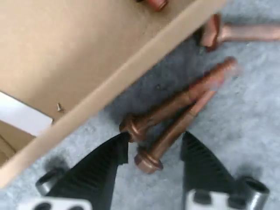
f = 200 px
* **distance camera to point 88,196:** 8 centimeters.
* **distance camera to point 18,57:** 12 centimeters.
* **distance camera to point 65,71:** 12 centimeters.
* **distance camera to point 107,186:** 9 centimeters.
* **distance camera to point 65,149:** 13 centimeters.
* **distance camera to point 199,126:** 13 centimeters.
